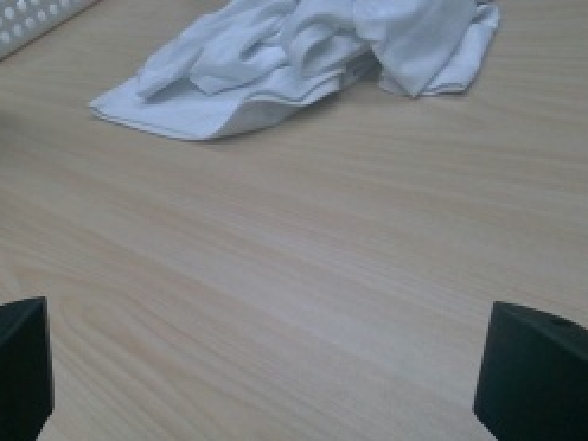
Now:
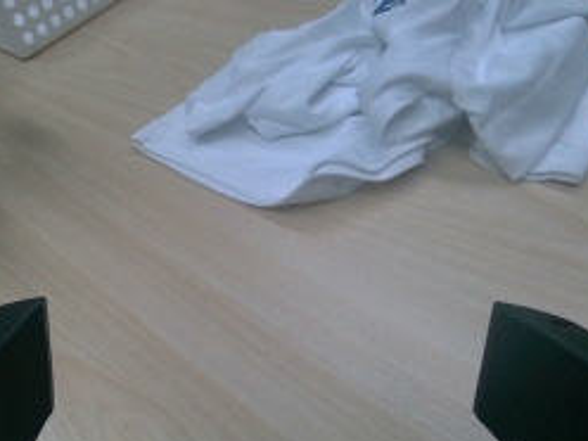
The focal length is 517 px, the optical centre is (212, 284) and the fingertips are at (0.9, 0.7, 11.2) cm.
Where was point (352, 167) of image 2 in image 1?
[278, 96]
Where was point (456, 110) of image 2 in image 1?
[361, 42]
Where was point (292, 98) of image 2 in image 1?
[226, 54]
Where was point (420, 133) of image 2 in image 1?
[334, 65]
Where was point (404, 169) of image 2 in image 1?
[322, 95]
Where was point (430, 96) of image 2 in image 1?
[339, 34]
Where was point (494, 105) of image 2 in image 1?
[389, 33]
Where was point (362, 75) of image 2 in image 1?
[284, 31]
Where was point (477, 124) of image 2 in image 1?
[378, 50]
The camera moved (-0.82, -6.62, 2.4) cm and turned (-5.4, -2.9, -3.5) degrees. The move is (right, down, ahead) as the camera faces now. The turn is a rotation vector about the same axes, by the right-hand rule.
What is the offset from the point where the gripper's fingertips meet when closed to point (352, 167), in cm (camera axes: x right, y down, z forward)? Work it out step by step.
Same point in image 1: (278, 96)
Lens distortion: small
With the camera's turn undone = (278, 96) rotated by (5.4, 2.9, 3.5) degrees = (321, 42)
Disparity in y = 42 - 167 = -125 px
Pixels from centre = 42 - 284 = -242 px
Depth = (focal length × move down - pixels from centre × move ahead) / disparity = (517 × (-6.62) - (-242) × 2.4) / (-125) = (-3422.54 - (-580.8)) / (-125) = -2841.74 / (-125) = 22.7 cm
Right of the camera = (x - centre x) × depth / focal length = (352 - 212) × 22.7 / 517 = 6.1 cm
Down from the camera = (y - centre y) × depth / focal length = (167 - 284) × 22.7 / 517 = -5.1 cm
From the fingertips = (right, down, depth) - fingertips = (6.1, -5.1, 22.7) - (0.9, 0.7, 11.2) = (5.2, -5.8, 11.5) cm
Would the fingertips close on that exact spot? no
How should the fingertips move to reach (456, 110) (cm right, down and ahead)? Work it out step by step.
Same point in image 1: (361, 42)
Lens distortion: small
With the camera's turn undone = (361, 42) rotated by (5.4, 2.9, 3.5) degrees = (415, -14)
Disparity in y = -14 - 110 = -124 px
Pixels from centre = -14 - 284 = -298 px
Depth = (focal length × move down - pixels from centre × move ahead) / disparity = (517 × (-6.62) - (-298) × 2.4) / (-124) = (-3422.54 - (-715.2)) / (-124) = -2707.34 / (-124) = 21.8 cm
Right of the camera = (x - centre x) × depth / focal length = (456 - 212) × 21.8 / 517 = 10.3 cm
Down from the camera = (y - centre y) × depth / focal length = (110 - 284) × 21.8 / 517 = -7.3 cm
From the fingertips = (right, down, depth) - fingertips = (10.3, -7.3, 21.8) - (0.9, 0.7, 11.2) = (9.4, -8.0, 10.6) cm
Would the fingertips close on that exact spot? no
